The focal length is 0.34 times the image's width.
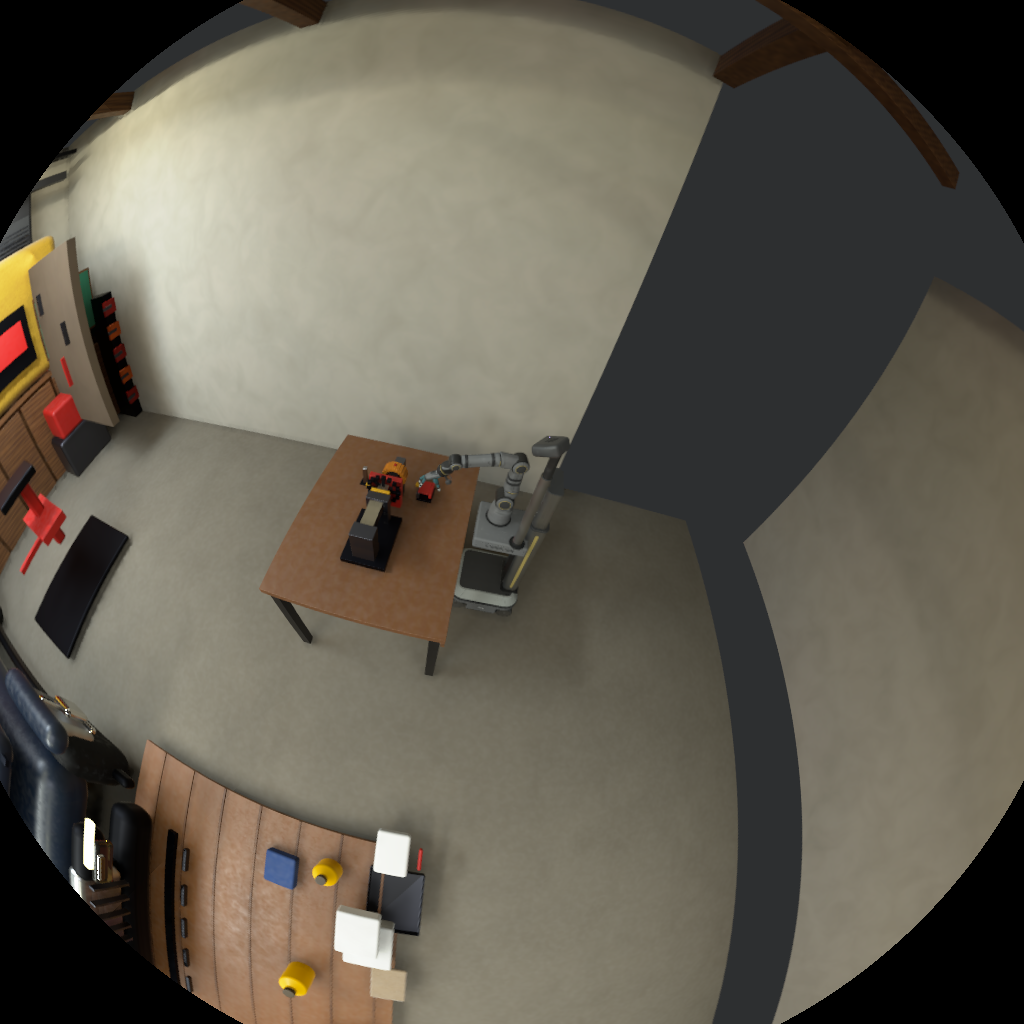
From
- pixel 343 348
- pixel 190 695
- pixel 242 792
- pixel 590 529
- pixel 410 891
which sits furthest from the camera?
pixel 590 529

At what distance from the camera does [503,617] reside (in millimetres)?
2496

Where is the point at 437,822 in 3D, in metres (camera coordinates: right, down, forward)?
(-0.437, 1.822, 1.439)

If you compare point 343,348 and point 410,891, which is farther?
point 343,348

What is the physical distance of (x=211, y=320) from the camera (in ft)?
6.647

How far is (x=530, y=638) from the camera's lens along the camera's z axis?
2434 millimetres

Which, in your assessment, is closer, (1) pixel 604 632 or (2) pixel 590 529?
(1) pixel 604 632

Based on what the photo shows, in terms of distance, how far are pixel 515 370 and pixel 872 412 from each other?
3651 millimetres

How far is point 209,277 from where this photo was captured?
1715mm

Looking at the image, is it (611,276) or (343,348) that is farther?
(343,348)

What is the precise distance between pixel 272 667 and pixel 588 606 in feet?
7.954

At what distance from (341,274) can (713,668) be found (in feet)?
14.604

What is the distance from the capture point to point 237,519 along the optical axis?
7.678 ft

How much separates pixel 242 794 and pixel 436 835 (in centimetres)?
122.0

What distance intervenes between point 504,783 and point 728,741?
1.953 m

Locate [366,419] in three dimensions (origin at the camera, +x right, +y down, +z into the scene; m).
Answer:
(-1.315, -0.836, 2.890)

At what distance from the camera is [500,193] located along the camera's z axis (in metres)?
1.524

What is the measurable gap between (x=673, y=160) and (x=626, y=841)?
4.411 metres

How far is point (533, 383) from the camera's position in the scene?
2.563 m

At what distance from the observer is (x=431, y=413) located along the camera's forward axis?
111.17 inches

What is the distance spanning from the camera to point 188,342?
2.142 meters

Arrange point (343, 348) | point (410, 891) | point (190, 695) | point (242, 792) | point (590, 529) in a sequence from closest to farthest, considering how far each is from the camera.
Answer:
point (410, 891), point (242, 792), point (190, 695), point (343, 348), point (590, 529)

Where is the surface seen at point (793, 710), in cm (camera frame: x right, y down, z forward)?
(290.8, 205.1, 234.5)
